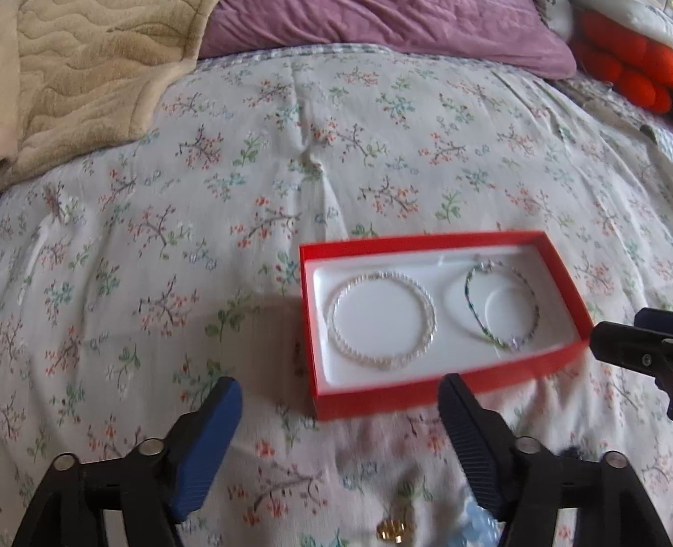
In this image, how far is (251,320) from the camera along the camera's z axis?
0.704ft

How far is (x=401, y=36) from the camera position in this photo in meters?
0.475

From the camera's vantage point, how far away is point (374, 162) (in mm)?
319

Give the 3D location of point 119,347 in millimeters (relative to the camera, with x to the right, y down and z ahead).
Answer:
(-167, 54, 206)

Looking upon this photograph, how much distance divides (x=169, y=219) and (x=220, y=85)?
0.219m

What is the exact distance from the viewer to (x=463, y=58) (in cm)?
49.9

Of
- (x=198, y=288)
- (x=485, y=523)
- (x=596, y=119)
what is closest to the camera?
(x=485, y=523)

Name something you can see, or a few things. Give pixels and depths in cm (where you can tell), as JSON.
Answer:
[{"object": "red box", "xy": [426, 396], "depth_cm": 16.9}, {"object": "green beaded bracelet", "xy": [502, 303]}, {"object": "clear beaded bracelet", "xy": [382, 321]}, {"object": "light blue bead bracelet", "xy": [468, 541]}]

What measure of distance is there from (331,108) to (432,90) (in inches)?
5.53

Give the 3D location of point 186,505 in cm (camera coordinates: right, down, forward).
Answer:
(-3.6, 5.4, 5.7)

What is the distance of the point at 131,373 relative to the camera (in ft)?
0.638

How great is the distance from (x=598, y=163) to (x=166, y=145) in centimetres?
57.1

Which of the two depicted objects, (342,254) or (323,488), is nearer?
(323,488)

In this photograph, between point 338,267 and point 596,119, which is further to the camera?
point 596,119

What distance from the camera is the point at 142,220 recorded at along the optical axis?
27.6cm

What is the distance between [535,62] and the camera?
0.496 m

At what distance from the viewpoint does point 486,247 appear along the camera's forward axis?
0.211 meters

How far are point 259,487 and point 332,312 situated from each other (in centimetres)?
11.1
